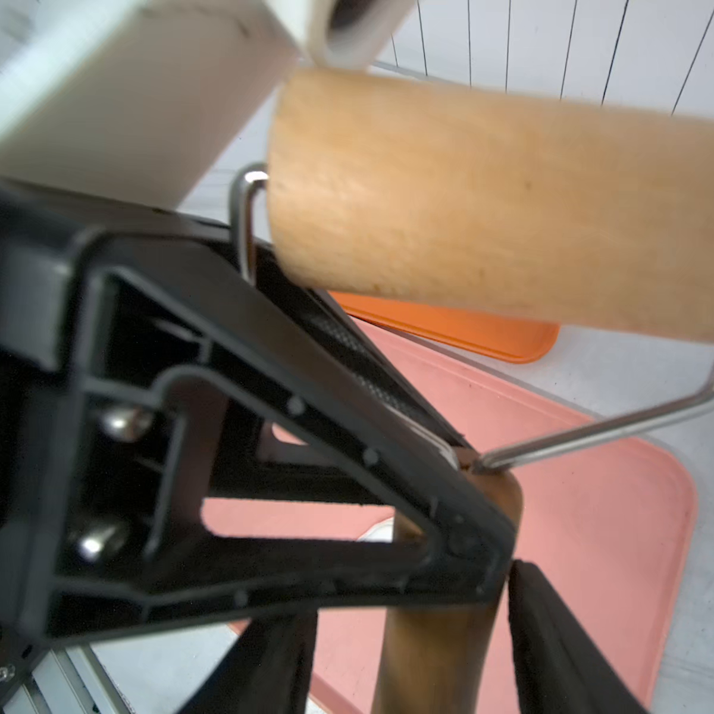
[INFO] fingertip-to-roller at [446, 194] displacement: right 0.4 cm; up 8.2 cm; back 0.1 cm
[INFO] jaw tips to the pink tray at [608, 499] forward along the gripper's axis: 17.4 cm
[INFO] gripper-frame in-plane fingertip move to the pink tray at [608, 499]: right 15.3 cm; down 14.7 cm
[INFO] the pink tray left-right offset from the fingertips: right 15.3 cm
